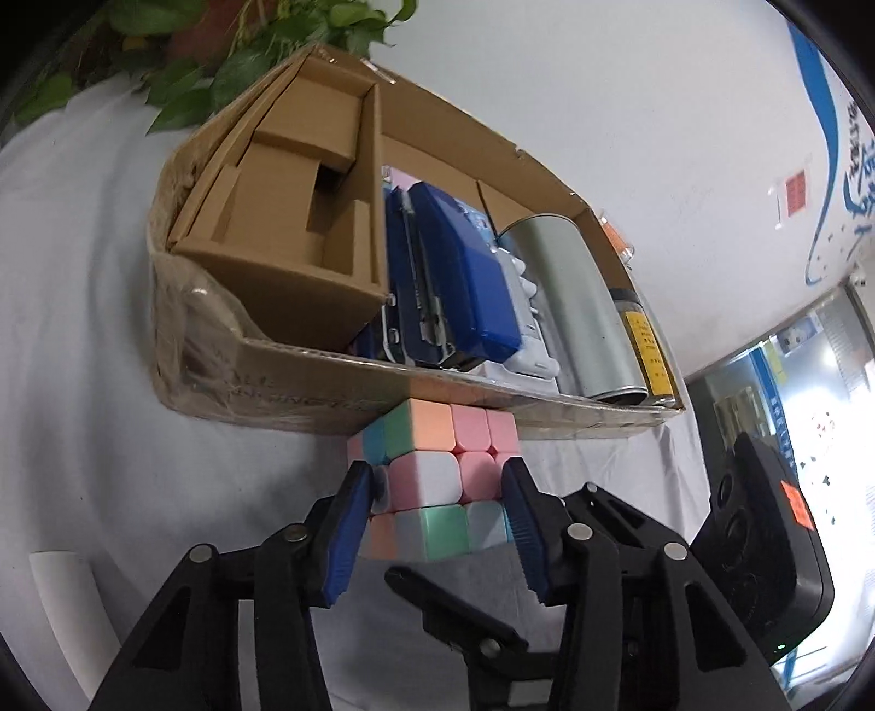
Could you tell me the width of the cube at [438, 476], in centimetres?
2.6

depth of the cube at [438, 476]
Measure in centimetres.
11.1

